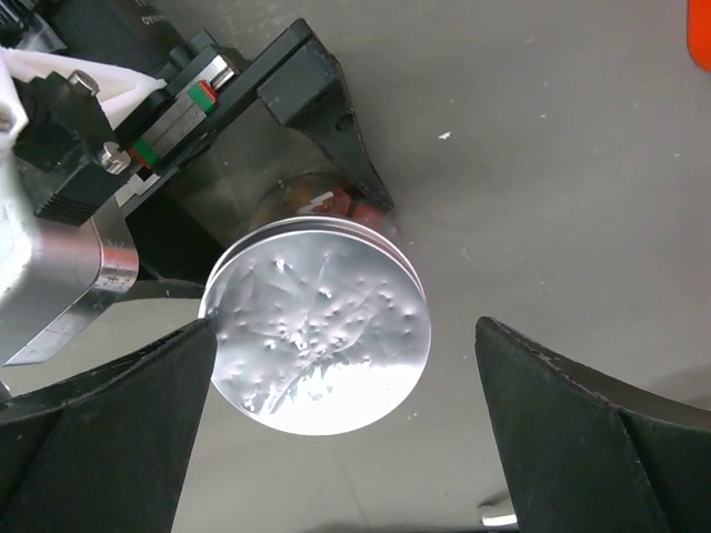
Question: quick check: the spot at [320, 211] or the spot at [291, 290] closer to cam?
Answer: The spot at [291, 290].

Question: Check if the spot at [479, 331] is closer to camera than the spot at [230, 54]. True or false?
Answer: False.

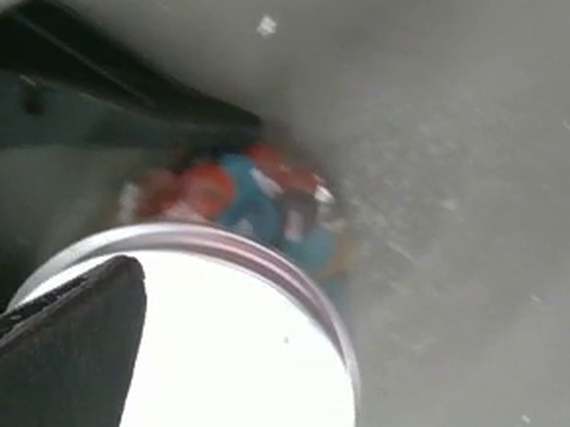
Question: quick check: the spot at [4, 273] or the spot at [259, 333] closer to cam?
Answer: The spot at [259, 333].

Question: Check if the spot at [406, 255] is closer to camera than the spot at [194, 333]. True or false?
Answer: False.

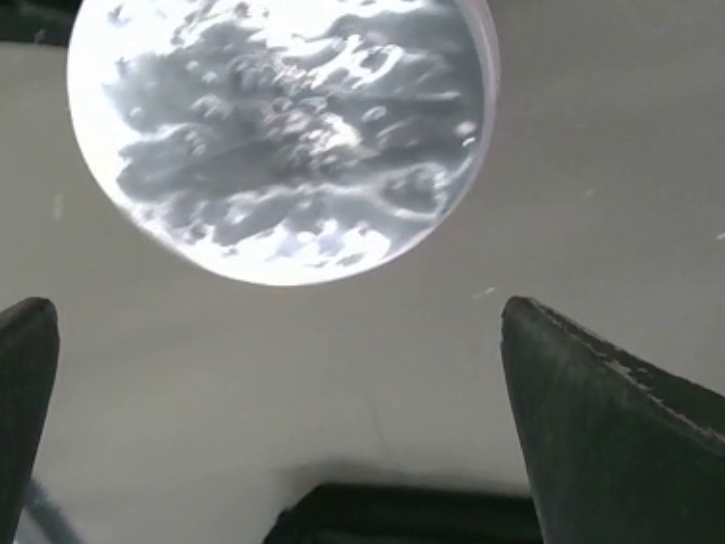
Question: quick check: the spot at [432, 33] or the spot at [712, 213] closer to cam?
Answer: The spot at [432, 33].

Question: Check if the spot at [101, 120] is closer to camera than the spot at [614, 514]. True or false?
Answer: False.

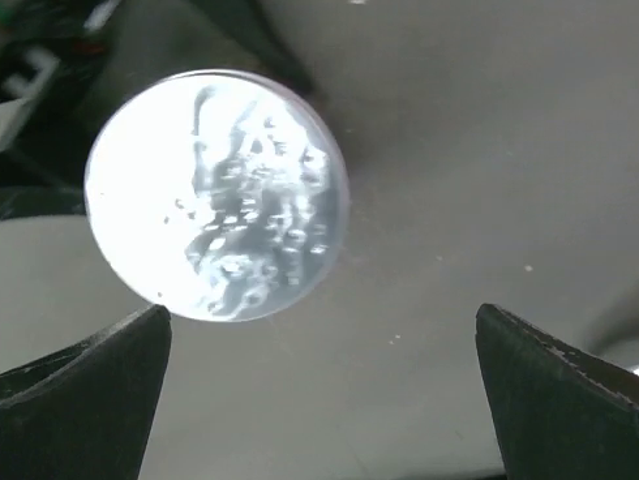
Question: quick check: the spot at [209, 116] or the spot at [290, 399] closer to cam?
Answer: The spot at [209, 116].

Question: Check if the spot at [13, 421] is closer to camera than the spot at [420, 384]. True or false?
Answer: True.

